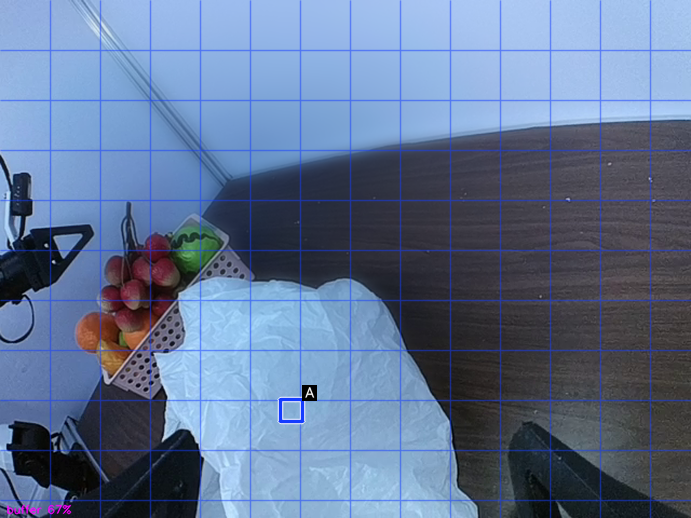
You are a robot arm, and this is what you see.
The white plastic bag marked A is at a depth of 19.7 centimeters.
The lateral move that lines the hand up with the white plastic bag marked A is 3.6 centimeters left.
